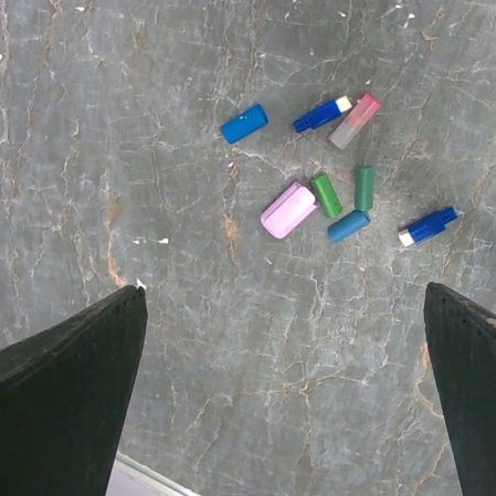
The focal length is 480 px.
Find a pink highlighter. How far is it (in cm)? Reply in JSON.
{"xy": [289, 209], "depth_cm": 33.7}
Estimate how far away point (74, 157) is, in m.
0.37
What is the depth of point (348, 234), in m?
0.34
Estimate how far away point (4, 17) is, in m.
0.35
